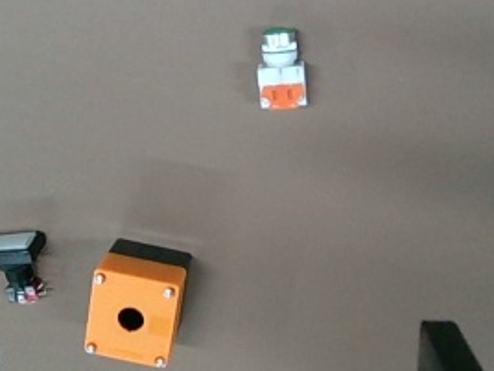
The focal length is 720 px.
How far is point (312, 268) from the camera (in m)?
0.628
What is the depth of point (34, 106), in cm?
62.1
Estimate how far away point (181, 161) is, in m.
0.619
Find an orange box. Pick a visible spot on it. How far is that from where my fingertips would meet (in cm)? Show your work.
Where the fingertips would meet: at (208, 361), depth ≈ 16.4 cm
Orange box: at (139, 281), depth ≈ 57.9 cm
Ahead = object depth − fingertip depth = 57.9 − 16.4 = 41.5 cm
Right of the fingertips ≈ -8.2 cm
Down from the fingertips ≈ 9.2 cm
Total distance = √(ahead² + right² + down²) = √(41.5² + (-8.2)² + 9.2²) = 43.3 cm
